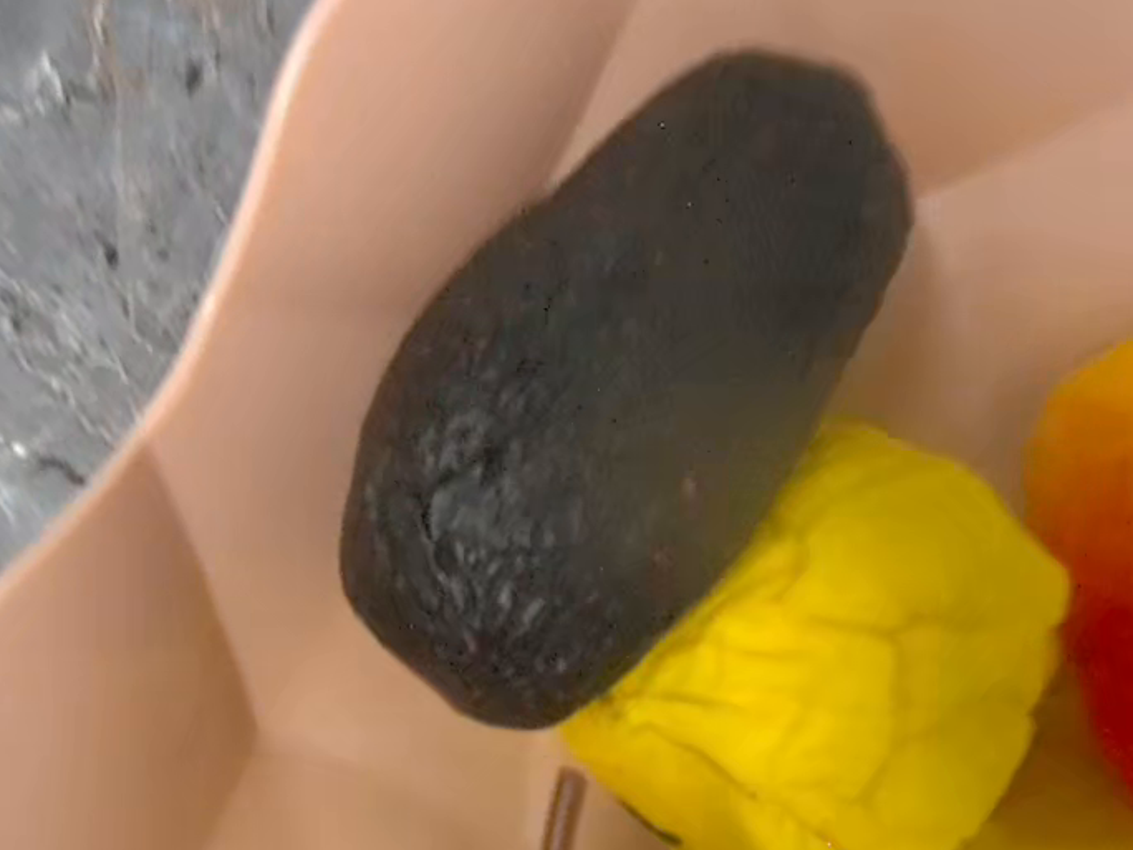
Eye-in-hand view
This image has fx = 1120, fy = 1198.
### What's the grasp width for the black fruit at column 598, row 401? A rough figure will do.
0.05m

### How big is the black fruit at column 598, row 401 along its longest side?
(A) 0.16m (B) 0.29m (C) 0.54m (D) 0.09m
D

